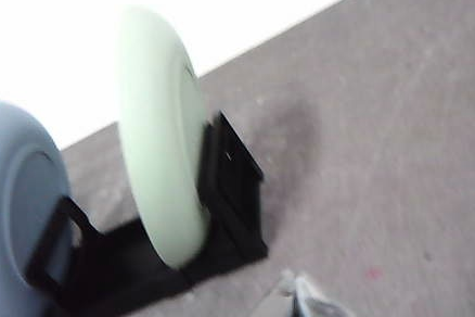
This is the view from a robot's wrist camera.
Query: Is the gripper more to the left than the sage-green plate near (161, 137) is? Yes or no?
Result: no
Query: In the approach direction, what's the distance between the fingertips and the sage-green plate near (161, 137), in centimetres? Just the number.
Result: 18.7
